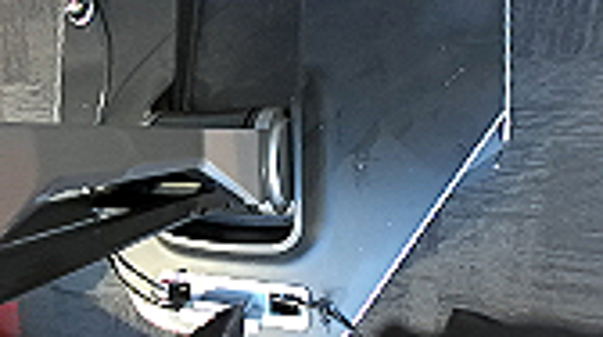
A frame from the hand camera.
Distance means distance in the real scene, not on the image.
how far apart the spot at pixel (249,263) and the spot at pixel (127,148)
27.9cm
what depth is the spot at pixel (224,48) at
46.3cm
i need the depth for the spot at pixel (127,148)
17.3cm
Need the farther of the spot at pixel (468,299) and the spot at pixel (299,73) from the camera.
the spot at pixel (468,299)
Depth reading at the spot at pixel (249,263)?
41.4cm
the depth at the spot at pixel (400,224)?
36.4cm
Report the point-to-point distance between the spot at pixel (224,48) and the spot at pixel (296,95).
17.3cm
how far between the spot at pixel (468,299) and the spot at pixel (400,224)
41.2cm
